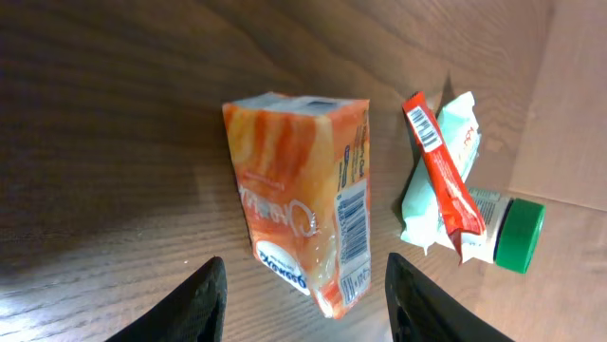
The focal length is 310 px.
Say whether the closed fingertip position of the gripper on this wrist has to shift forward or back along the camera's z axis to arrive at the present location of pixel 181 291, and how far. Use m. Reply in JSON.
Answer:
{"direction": "back", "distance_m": 0.025}

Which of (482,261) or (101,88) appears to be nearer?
(101,88)

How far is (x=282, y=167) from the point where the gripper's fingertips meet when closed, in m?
0.036

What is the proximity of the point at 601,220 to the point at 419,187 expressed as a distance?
1.700ft

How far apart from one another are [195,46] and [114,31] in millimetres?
25

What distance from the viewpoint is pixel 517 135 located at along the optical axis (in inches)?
22.15

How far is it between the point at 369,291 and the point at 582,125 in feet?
1.875

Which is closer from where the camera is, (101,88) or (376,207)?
(101,88)

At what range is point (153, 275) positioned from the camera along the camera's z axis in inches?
4.37

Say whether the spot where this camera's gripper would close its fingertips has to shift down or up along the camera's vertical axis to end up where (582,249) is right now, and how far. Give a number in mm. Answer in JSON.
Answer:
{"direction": "down", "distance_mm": 108}

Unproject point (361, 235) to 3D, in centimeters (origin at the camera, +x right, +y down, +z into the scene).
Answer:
(2.2, 2.4, 11.3)

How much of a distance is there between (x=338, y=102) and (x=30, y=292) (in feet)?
0.347

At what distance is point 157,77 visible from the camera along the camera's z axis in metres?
0.098

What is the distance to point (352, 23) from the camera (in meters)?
0.161

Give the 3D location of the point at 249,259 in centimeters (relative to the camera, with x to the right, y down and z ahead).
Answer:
(-2.4, 4.2, 14.4)

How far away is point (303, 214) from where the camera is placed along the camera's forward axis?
0.099 meters

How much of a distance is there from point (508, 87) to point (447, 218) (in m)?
0.301

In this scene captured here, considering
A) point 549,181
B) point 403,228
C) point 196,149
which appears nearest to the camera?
point 196,149

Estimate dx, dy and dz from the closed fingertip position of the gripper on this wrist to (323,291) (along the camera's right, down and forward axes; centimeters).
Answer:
(0.8, 0.7, 1.2)

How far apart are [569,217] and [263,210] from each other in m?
0.677

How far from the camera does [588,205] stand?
543 mm

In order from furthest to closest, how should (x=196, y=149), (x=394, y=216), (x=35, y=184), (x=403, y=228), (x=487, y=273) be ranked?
1. (x=487, y=273)
2. (x=403, y=228)
3. (x=394, y=216)
4. (x=196, y=149)
5. (x=35, y=184)

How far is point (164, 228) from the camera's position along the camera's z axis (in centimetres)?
11.0

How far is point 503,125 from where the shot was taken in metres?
0.462

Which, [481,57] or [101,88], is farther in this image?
[481,57]

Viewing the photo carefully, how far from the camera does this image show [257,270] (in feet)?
0.488

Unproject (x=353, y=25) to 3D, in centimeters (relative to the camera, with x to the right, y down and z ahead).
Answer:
(2.8, -7.6, 16.2)
